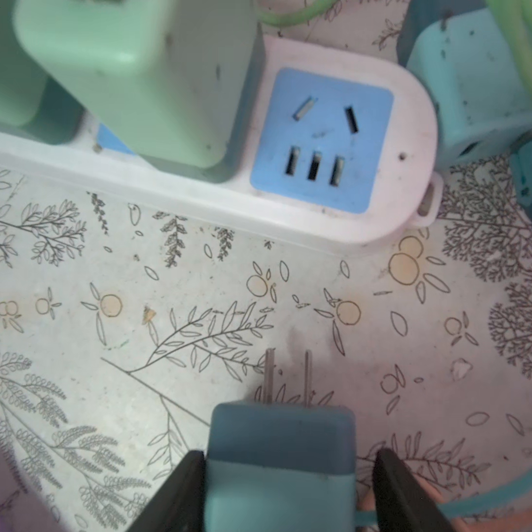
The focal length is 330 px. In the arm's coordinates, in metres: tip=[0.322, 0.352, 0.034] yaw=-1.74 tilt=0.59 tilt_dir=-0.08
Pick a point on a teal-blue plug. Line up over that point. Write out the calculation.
Teal-blue plug: pixel (277, 495)
Spot straight below the gripper: (292, 473)
Gap right in the picture ≈ -0.003 m
Gap up in the picture ≈ -0.001 m
Picture right, in the arm's axes = (cos(yaw), sin(yaw)) = (cos(-1.74), sin(-1.74)) = (-0.168, -0.986)
Picture up, in the arm's axes = (-sin(yaw), cos(yaw)) = (0.986, -0.168)
Move = gap right * picture right + gap up * picture up = -0.003 * (-0.168, -0.986) + (-0.001) * (0.986, -0.168) = (0.000, 0.003) m
Target = tip + move = (0.322, 0.352) + (0.000, 0.003) = (0.322, 0.355) m
Length of the move = sqrt(0.000^2 + 0.003^2) = 0.003 m
Already lined up (within 0.02 m)? 0.003 < 0.02, so yes
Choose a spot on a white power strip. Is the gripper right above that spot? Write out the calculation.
White power strip: pixel (182, 186)
Spot straight below the gripper: (292, 473)
Gap right in the picture ≈ -0.031 m
Gap up in the picture ≈ 0.077 m
Picture right, in the arm's axes = (cos(yaw), sin(yaw)) = (cos(-1.74), sin(-1.74)) = (-0.168, -0.986)
Picture up, in the arm's axes = (-sin(yaw), cos(yaw)) = (0.986, -0.168)
Move = gap right * picture right + gap up * picture up = -0.031 * (-0.168, -0.986) + 0.077 * (0.986, -0.168) = (0.081, 0.018) m
Target = tip + move = (0.322, 0.352) + (0.081, 0.018) = (0.403, 0.370) m
Length of the move = sqrt(0.081^2 + 0.018^2) = 0.083 m
Lined up (within 0.02 m)? 0.083 >= 0.02, so no
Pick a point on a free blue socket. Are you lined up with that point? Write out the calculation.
Free blue socket: pixel (321, 138)
Spot straight below the gripper: (292, 473)
Gap right in the picture ≈ 0.008 m
Gap up in the picture ≈ 0.088 m
Picture right, in the arm's axes = (cos(yaw), sin(yaw)) = (cos(-1.74), sin(-1.74)) = (-0.168, -0.986)
Picture up, in the arm's axes = (-sin(yaw), cos(yaw)) = (0.986, -0.168)
Move = gap right * picture right + gap up * picture up = 0.008 * (-0.168, -0.986) + 0.088 * (0.986, -0.168) = (0.085, -0.023) m
Target = tip + move = (0.322, 0.352) + (0.085, -0.023) = (0.407, 0.329) m
Length of the move = sqrt(0.085^2 + (-0.023)^2) = 0.088 m
Lined up (within 0.02 m)? 0.088 >= 0.02, so no
